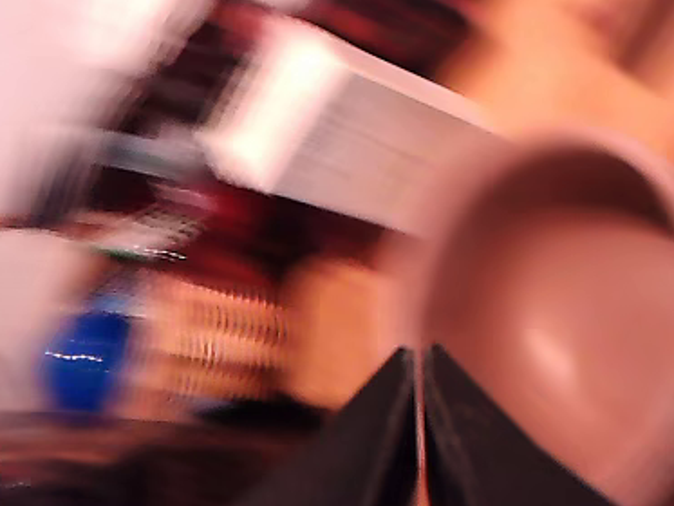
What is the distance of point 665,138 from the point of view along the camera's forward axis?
0.44 metres

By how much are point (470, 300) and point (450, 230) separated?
0.04 m

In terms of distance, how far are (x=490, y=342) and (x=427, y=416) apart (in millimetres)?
356

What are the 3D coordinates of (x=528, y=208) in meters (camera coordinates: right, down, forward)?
(0.105, -0.024, 0.444)

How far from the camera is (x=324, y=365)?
63.2cm

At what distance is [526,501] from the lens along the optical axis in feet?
0.28

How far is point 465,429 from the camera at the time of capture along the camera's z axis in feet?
0.34

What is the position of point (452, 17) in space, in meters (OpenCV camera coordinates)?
(0.084, -0.171, 0.579)

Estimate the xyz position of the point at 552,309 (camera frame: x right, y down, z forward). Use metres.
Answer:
(0.121, 0.032, 0.458)

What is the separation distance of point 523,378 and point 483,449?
0.38 m

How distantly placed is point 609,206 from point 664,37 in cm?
11.2

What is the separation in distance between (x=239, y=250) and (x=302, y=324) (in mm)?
80

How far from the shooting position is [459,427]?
0.10 metres

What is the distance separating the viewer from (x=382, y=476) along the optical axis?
0.10m

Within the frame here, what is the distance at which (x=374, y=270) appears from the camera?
61.1 centimetres

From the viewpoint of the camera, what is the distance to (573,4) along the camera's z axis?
51.3 centimetres

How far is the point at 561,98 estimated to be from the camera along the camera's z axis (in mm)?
506

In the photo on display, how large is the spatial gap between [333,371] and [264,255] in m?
0.10
